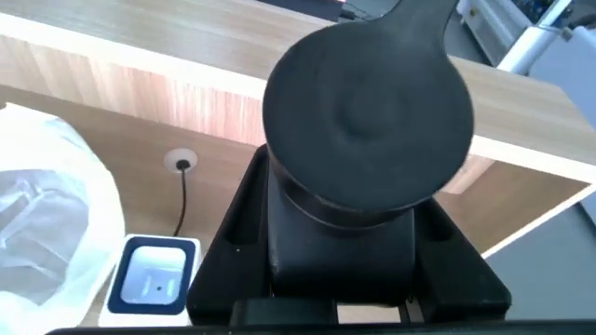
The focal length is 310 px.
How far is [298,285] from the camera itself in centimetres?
7.4

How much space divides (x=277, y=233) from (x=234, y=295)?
0.017 metres

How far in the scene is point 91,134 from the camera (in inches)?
20.26

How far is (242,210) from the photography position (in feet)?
0.300

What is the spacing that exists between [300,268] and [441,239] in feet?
0.140

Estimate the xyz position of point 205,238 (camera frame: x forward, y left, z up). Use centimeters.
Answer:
(44.8, 13.0, -10.9)

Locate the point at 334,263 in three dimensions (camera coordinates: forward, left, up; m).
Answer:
(0.073, -0.010, -0.024)

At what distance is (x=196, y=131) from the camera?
0.557 meters

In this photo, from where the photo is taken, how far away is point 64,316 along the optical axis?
28.7 centimetres

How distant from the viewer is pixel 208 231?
0.453 m

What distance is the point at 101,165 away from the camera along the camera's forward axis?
0.367 meters

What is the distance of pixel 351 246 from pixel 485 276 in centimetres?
3.4

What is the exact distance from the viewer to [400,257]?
0.074 m

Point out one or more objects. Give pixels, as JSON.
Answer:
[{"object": "bag", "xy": [47, 214]}, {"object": "scanner", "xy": [149, 274]}]

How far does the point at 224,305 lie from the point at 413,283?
49 millimetres
